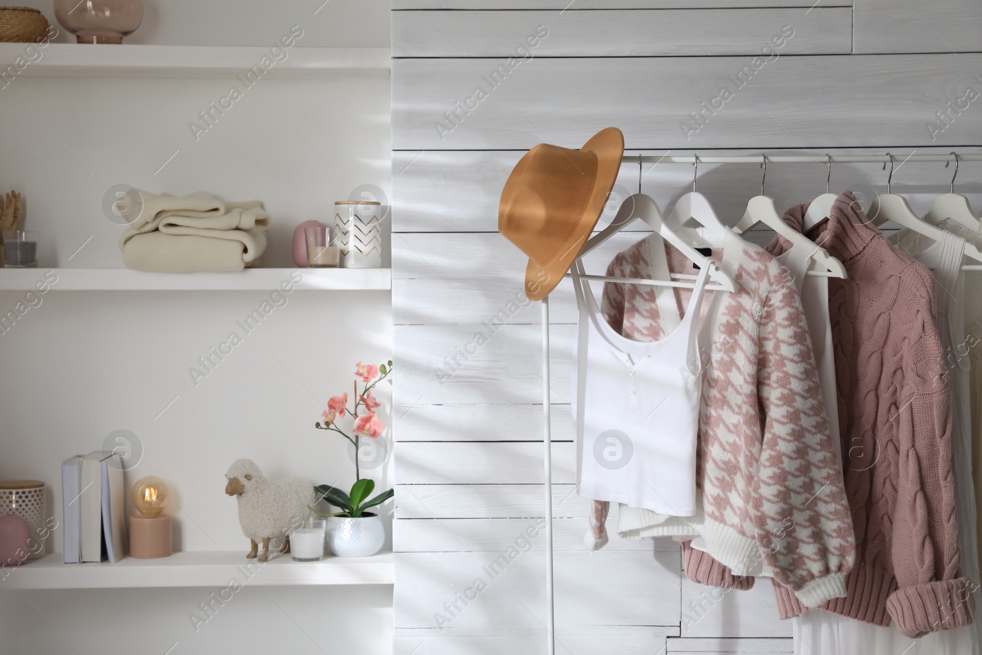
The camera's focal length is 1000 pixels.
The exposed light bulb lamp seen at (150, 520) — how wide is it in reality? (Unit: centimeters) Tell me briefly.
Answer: 8 cm
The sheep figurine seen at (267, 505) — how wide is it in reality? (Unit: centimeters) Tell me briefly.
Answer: 16 cm
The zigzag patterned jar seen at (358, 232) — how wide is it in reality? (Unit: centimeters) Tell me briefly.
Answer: 9 cm
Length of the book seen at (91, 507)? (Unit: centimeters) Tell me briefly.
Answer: 21 cm, roughly.
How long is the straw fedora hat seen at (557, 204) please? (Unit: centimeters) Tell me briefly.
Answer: Maybe 30 cm.
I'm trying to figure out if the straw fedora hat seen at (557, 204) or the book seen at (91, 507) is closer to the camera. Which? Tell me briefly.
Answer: It's the straw fedora hat.
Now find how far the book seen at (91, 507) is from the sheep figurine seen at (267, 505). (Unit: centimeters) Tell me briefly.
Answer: About 35 cm apart.
